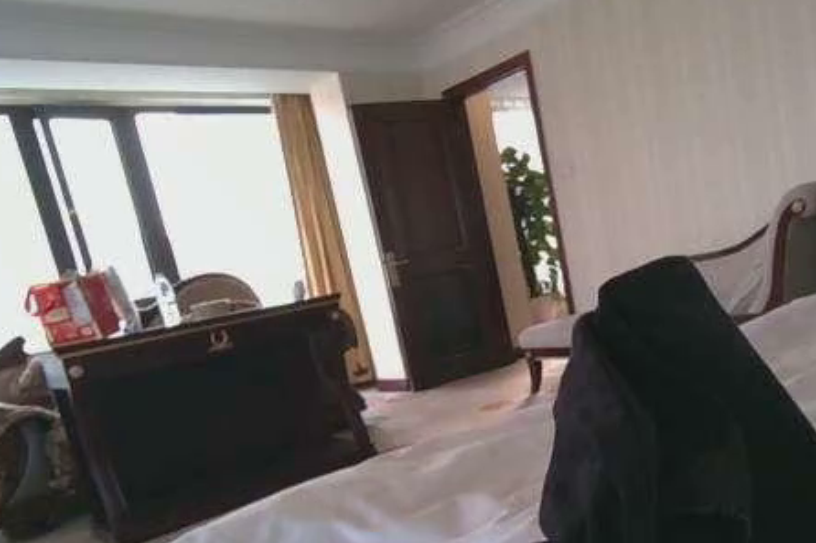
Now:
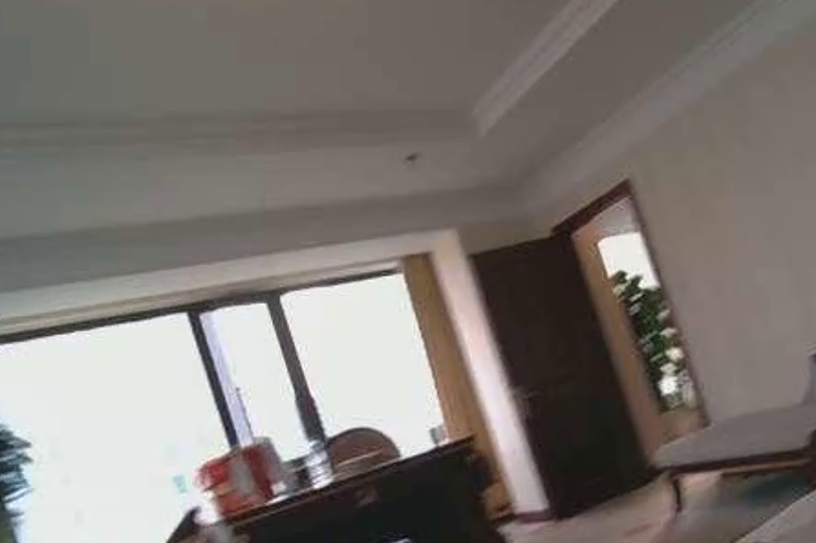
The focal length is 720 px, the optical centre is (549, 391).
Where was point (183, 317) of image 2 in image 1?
[4, 119]
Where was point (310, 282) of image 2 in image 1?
[167, 106]
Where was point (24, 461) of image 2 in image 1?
out of view
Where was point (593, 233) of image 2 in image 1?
[486, 103]
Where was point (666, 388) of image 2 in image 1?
[540, 274]
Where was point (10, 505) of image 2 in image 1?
out of view
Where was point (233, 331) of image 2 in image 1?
[69, 146]
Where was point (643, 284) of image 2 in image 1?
[530, 165]
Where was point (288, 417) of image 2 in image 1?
[131, 247]
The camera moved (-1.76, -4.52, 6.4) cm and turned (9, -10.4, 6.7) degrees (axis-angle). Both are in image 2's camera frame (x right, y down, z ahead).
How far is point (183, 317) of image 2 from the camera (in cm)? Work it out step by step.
Same point in image 1: (4, 119)
Lens distortion: small
Corrected for the turn = (4, 119) rotated by (-9, 10.4, -6.7) degrees = (184, 312)
Shift in y = 312 − 317 = -5 px, too small to triangulate
Depth by eye ≈ 455.4 cm
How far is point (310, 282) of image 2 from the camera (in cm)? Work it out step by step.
Same point in image 1: (167, 106)
Lens distortion: small
Corrected for the turn = (167, 106) rotated by (-9, 10.4, -6.7) degrees = (313, 279)
Shift in x = 313 − 310 = 3 px, too small to triangulate
Depth by eye ≈ 504.9 cm
